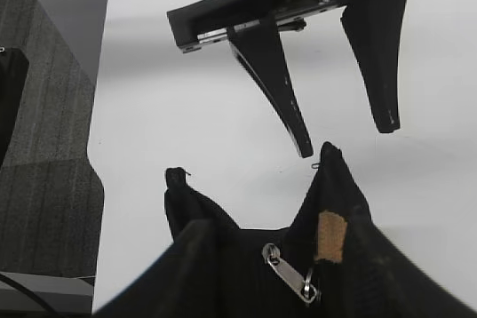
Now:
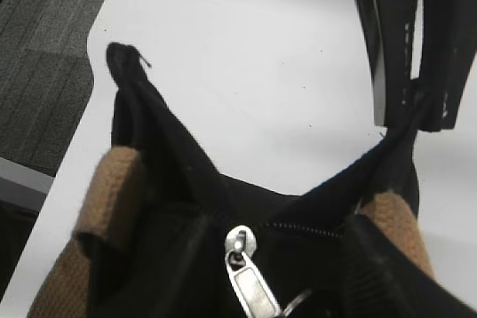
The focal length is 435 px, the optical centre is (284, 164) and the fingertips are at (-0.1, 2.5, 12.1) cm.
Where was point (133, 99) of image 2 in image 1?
[191, 199]
